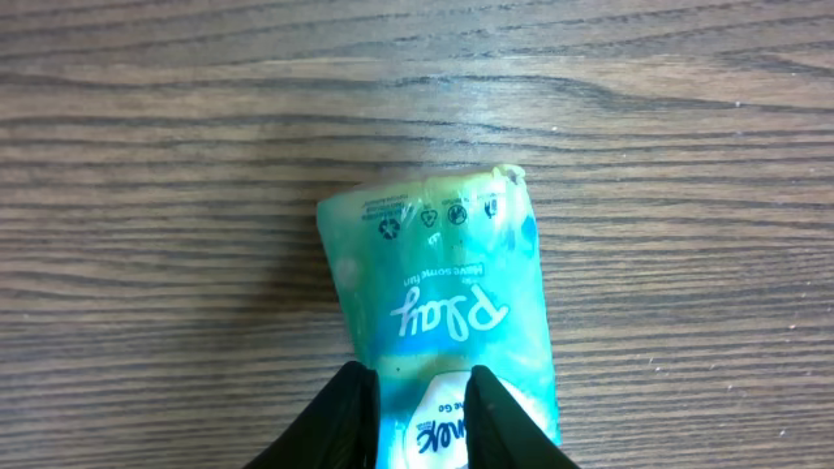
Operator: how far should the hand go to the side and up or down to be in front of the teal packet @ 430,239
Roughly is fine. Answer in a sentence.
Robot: It needs 0.00 meters to the right and 0.03 meters up.
